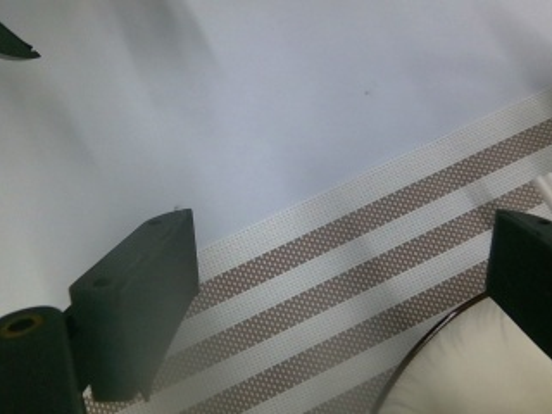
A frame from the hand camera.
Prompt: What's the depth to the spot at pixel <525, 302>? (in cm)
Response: 8.0

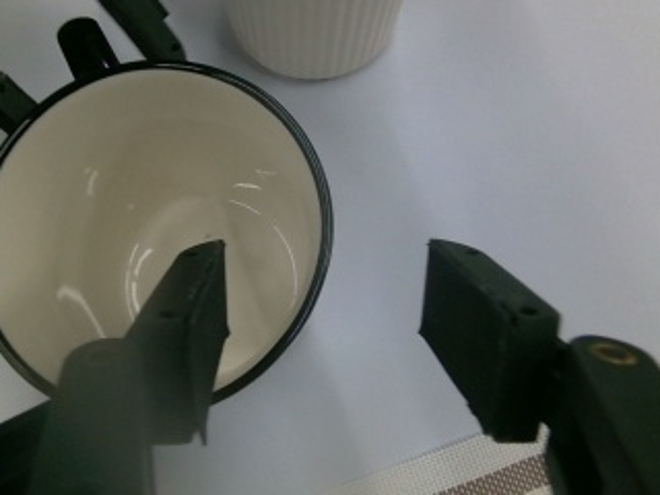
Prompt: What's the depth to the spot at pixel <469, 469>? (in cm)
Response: 18.7

